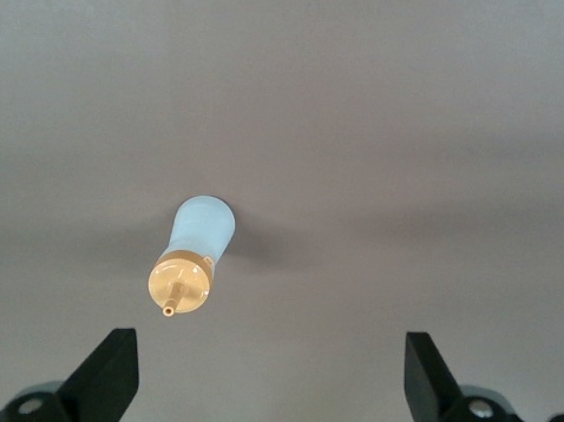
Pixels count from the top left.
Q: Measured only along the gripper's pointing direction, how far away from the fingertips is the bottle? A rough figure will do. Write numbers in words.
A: twenty-two centimetres
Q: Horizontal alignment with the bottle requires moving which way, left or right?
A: left
